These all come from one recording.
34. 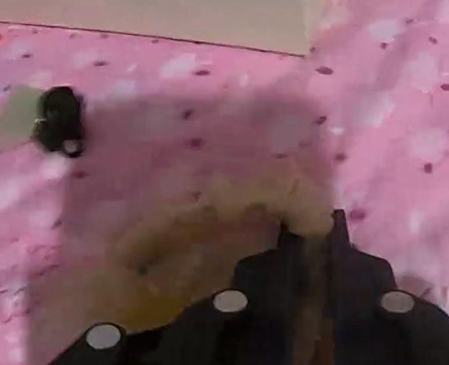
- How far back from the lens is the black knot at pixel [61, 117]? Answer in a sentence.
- The black knot at pixel [61, 117] has a depth from the camera of 15.2 cm.
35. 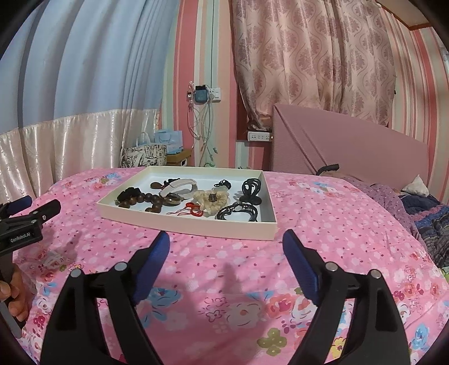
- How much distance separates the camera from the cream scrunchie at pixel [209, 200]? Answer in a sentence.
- In camera coordinates, the cream scrunchie at pixel [209, 200] has a depth of 32.1 cm.
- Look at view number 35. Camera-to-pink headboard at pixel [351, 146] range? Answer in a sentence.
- From the look of it, the pink headboard at pixel [351, 146] is 94.9 cm from the camera.
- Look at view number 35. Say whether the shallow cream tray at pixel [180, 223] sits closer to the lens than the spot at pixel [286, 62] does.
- yes
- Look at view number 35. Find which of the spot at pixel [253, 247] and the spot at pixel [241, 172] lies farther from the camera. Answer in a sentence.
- Between the spot at pixel [241, 172] and the spot at pixel [253, 247], the one that lies farther from the camera is the spot at pixel [241, 172].
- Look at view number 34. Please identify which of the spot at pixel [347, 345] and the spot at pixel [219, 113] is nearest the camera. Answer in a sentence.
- In the depth comparison of the spot at pixel [347, 345] and the spot at pixel [219, 113], the closer one is the spot at pixel [347, 345].
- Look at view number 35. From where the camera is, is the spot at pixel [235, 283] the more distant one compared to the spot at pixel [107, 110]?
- no
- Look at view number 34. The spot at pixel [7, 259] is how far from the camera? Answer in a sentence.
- The camera sees the spot at pixel [7, 259] at a depth of 13.6 cm.
